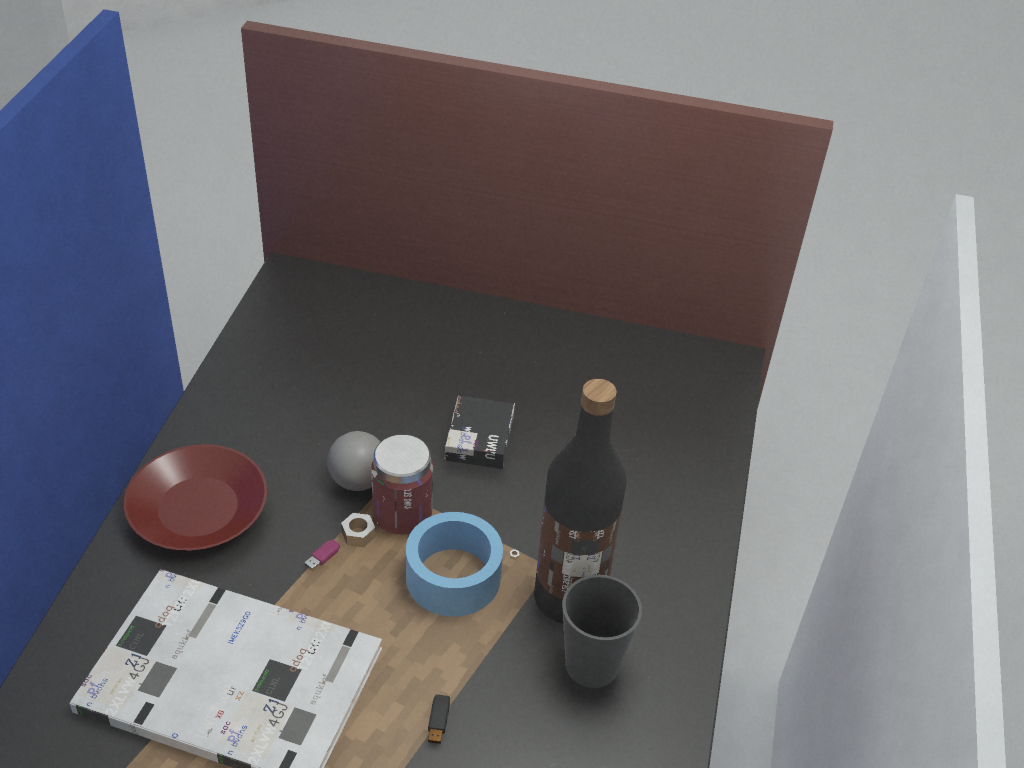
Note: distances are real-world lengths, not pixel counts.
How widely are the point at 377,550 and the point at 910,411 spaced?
627mm

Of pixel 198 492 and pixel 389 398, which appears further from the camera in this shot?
pixel 389 398

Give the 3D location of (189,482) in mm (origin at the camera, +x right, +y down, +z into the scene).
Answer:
(-361, 110, 1409)

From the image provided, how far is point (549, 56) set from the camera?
11.855 ft

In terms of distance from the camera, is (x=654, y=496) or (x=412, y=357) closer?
(x=654, y=496)

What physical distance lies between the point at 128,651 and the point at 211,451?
0.885 ft

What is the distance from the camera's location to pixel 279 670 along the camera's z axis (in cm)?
122.6

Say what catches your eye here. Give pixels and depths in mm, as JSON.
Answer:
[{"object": "cup", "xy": [599, 617], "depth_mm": 1261}, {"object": "USB stick", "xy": [438, 718], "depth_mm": 1205}]

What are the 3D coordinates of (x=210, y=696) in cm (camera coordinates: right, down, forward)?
(-28.7, 29.8, 120.1)

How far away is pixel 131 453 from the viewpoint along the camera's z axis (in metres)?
1.84

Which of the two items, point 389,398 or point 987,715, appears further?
point 389,398

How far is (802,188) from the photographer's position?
146.3 centimetres

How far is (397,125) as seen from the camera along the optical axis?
153.5 centimetres

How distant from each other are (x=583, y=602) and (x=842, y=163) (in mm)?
2339

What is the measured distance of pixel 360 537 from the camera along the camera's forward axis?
4.429 ft

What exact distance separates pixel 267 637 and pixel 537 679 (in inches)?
10.70

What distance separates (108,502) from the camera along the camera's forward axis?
5.882 ft

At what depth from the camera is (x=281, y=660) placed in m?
1.23
